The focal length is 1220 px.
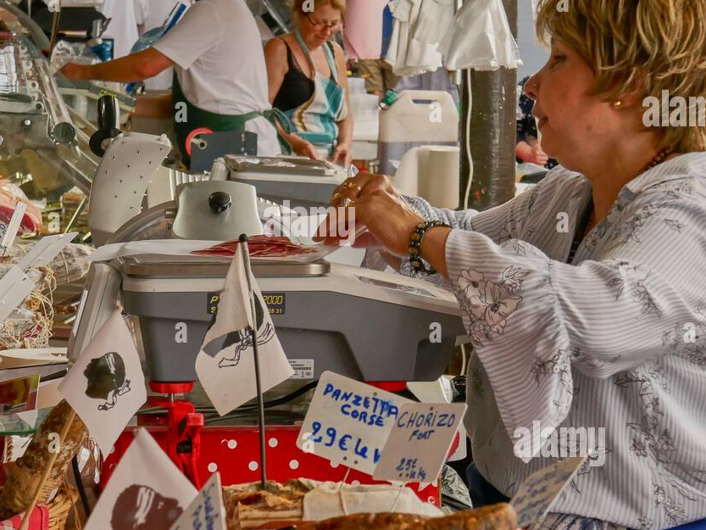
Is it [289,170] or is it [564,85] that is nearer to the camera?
[564,85]

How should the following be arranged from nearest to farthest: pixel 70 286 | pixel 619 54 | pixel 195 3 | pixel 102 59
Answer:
pixel 619 54 → pixel 70 286 → pixel 195 3 → pixel 102 59

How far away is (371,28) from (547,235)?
16.6 ft

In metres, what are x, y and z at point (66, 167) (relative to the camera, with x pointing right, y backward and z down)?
(-0.95, -4.03, -0.32)

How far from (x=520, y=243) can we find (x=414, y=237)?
0.21 meters

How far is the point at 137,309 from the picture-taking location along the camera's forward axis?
1.98m

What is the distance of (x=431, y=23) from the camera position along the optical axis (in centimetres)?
582

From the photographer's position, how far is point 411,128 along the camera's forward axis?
808 centimetres

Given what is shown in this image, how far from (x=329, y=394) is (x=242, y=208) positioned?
101cm

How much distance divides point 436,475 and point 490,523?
0.69ft

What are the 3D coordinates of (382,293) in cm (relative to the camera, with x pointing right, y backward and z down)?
(5, -205, 5)

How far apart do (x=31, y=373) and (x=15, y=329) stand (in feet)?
1.45

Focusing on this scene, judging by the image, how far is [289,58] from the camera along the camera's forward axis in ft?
20.7

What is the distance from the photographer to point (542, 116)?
207 cm

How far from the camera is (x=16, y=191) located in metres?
3.84

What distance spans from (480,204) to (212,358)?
2.58 meters

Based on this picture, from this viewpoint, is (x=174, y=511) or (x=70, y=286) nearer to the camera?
(x=174, y=511)

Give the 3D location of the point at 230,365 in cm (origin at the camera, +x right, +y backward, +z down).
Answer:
(-18, -174, 14)

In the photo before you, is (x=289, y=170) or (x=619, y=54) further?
(x=289, y=170)

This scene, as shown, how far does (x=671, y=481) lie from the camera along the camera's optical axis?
185 centimetres

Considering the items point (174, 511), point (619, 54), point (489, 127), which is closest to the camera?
point (174, 511)

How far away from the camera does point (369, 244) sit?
2774mm

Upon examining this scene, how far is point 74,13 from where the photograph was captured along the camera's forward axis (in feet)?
24.7
